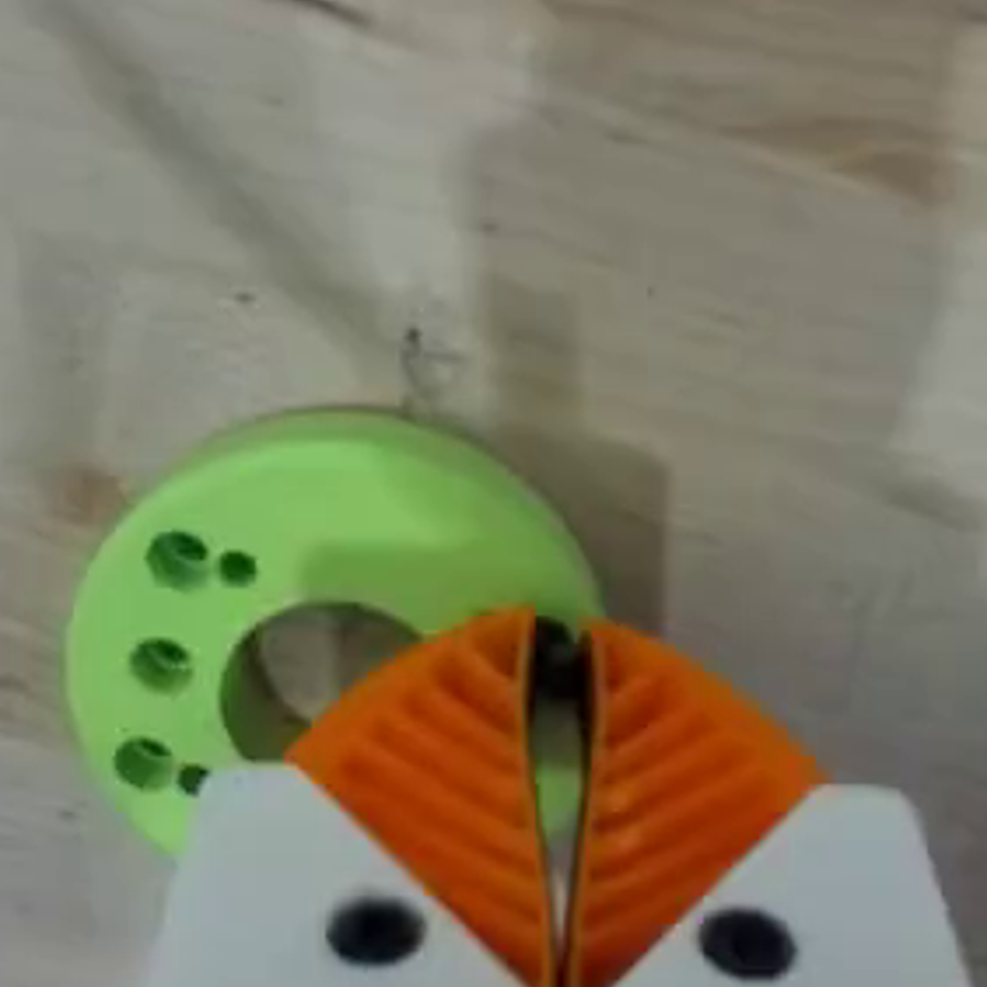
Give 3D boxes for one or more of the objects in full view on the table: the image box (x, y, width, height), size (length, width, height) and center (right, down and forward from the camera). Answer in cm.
- green plastic ring: [66, 410, 536, 444], [8.9, 5.4, 2.0], [-3.4, 1.5, 21.4] cm

